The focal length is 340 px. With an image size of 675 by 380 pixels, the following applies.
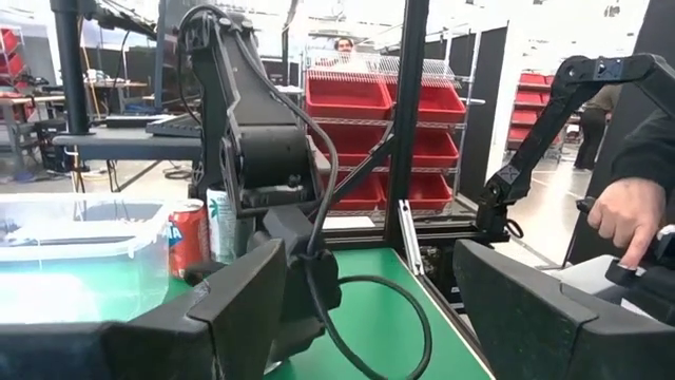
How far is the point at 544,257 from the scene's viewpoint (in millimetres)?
2608

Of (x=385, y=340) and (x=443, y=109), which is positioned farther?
(x=443, y=109)

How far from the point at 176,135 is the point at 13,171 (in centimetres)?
356.0

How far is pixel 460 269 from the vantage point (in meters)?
0.101

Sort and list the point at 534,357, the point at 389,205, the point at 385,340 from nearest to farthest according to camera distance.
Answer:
the point at 534,357 < the point at 385,340 < the point at 389,205

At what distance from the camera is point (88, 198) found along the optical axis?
50.4 centimetres

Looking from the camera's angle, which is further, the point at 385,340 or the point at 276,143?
the point at 385,340

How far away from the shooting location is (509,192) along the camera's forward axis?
738 mm

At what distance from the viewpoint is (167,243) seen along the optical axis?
0.503 m

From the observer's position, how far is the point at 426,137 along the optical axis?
274.7 centimetres

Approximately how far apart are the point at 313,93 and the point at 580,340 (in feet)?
8.951

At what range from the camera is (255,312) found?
0.078 metres

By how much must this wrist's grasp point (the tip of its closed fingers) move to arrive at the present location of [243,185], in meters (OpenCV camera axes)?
(-0.093, -0.026, 0.182)

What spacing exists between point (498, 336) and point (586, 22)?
15.942 ft

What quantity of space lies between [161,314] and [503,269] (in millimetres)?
74

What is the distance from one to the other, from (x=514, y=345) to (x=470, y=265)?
2.3 cm

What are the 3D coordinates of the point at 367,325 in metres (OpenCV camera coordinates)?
(0.039, 0.190, 0.490)

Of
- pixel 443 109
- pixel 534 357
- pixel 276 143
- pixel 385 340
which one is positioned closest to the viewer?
pixel 534 357

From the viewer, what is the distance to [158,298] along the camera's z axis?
1.588ft

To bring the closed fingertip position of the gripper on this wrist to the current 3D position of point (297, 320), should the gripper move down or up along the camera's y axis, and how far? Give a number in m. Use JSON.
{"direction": "down", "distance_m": 0.082}

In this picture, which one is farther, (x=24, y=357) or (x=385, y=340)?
(x=385, y=340)

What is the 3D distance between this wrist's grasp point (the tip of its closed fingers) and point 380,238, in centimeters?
63.6

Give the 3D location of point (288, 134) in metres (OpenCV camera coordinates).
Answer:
(-0.047, -0.053, 0.309)

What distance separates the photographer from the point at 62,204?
0.499 meters

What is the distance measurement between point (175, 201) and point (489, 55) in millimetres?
2989

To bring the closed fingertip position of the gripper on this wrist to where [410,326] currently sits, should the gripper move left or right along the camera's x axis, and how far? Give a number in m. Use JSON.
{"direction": "right", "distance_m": 0.092}

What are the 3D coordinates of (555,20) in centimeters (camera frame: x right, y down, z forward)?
(232.6, -186.8, 365.9)
